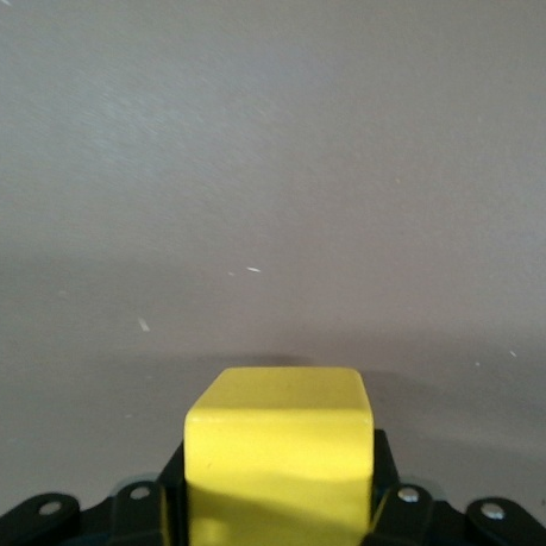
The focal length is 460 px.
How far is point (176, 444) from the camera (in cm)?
20.0
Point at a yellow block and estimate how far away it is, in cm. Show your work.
Location: (278, 437)
Endpoints: (186, 469), (371, 469)
Size in pixels = 371 - 186 = 185 px
Actual size: about 4.8 cm
Depth = focal length * actual size / size in pixels = 460 * 4.8 / 185 = 11.9 cm
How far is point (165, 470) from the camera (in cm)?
12.9
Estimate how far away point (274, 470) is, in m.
0.119
